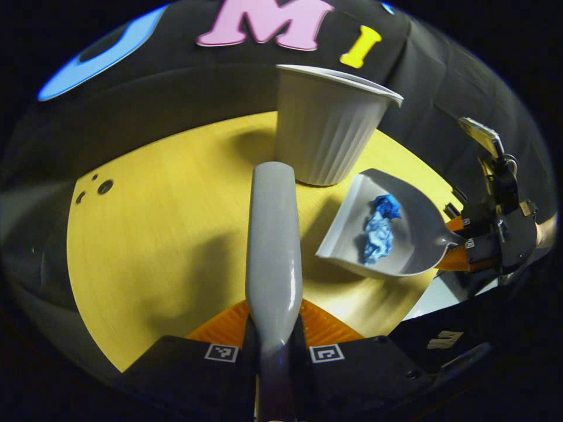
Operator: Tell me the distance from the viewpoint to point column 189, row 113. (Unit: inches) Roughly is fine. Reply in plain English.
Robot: Approximately 16 inches.
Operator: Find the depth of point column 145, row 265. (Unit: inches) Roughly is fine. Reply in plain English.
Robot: 9 inches.
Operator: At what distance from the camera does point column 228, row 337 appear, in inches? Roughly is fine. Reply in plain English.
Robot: Somewhere near 3 inches.
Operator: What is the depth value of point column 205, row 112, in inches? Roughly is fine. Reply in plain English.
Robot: Approximately 17 inches.
